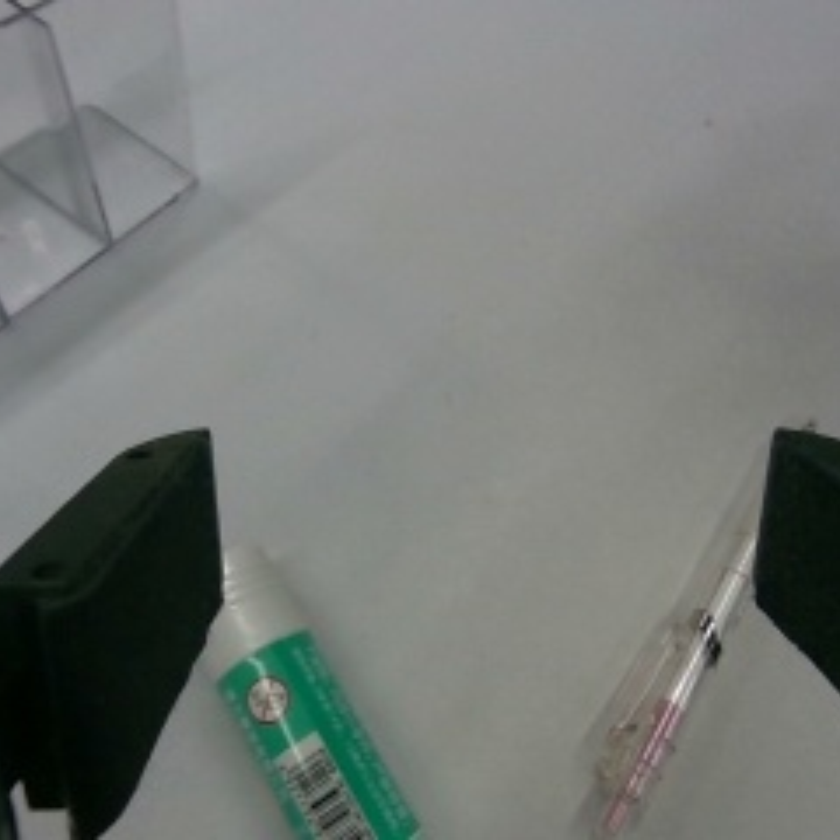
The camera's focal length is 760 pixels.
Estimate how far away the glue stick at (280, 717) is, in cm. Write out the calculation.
Actual span ≈ 2.2 cm
Edges: (248, 736), (337, 686)
Apparent span = √((337 − 248)² + (736 − 686)²) = 102 px
Distance = focal length × actual span ÷ apparent span = 760 × 2.2 ÷ 102 = 16.4 cm
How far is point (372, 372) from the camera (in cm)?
24.1
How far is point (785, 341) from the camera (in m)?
0.275
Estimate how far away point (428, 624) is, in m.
0.205
